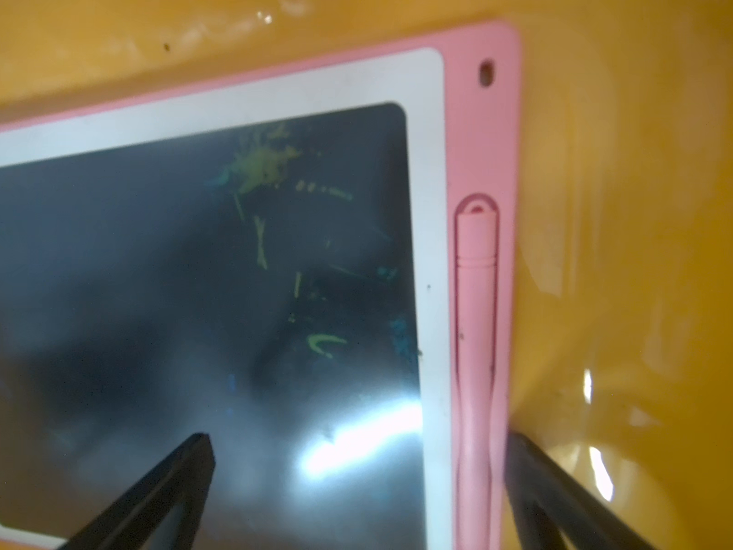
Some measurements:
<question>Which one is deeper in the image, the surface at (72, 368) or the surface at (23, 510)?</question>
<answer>the surface at (23, 510)</answer>
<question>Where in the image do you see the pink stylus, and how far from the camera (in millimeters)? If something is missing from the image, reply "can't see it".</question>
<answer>(476, 333), 75 mm</answer>
